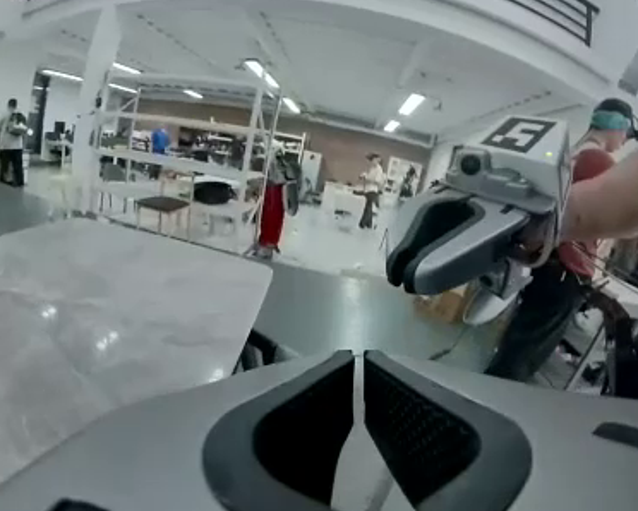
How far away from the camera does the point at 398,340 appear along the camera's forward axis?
1.612 m

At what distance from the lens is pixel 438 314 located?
199.4 cm

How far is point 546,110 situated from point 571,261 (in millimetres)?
2971

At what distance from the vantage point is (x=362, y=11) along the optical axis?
60.99 inches

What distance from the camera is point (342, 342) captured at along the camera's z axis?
155.0cm

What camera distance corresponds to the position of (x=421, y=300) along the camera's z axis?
2123 millimetres

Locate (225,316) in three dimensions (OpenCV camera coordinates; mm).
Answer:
(-151, 99, 415)

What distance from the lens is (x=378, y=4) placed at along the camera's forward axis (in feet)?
4.862

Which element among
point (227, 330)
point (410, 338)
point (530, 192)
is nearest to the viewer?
point (530, 192)

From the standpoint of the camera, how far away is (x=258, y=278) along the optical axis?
0.555m

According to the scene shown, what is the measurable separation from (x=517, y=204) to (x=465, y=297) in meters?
1.913

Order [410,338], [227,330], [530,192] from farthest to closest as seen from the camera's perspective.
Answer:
[410,338] → [227,330] → [530,192]

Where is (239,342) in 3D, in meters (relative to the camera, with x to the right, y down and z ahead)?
(-0.115, 0.124, 0.367)

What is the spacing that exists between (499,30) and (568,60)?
0.799 meters

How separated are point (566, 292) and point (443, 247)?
1.224 m

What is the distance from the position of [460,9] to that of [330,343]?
9.059 ft

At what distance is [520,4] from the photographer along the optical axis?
135.6cm

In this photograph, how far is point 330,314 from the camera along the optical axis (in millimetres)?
1820

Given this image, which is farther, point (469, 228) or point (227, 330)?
point (227, 330)

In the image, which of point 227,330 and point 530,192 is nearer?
point 530,192

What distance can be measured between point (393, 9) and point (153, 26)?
356.7 cm

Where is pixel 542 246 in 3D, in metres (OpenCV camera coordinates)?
(0.180, -0.003, 0.164)
